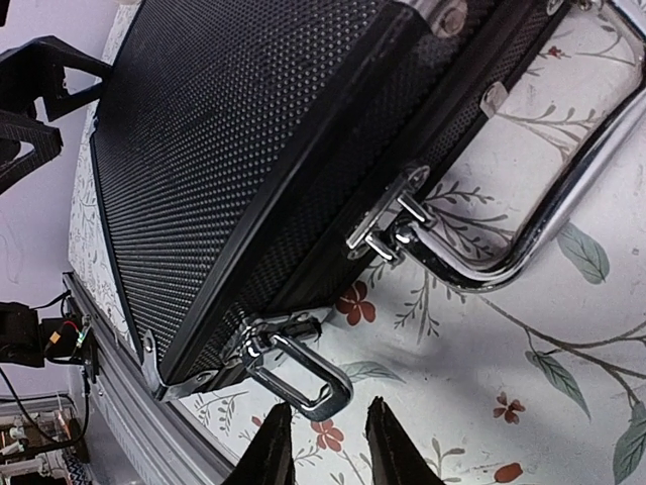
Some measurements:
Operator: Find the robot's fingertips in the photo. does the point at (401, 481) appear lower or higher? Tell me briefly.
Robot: The point at (401, 481) is lower in the photo.
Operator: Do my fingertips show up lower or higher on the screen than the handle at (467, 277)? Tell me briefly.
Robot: The fingertips are lower in the picture.
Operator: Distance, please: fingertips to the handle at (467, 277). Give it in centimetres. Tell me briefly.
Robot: About 5.7 centimeters.
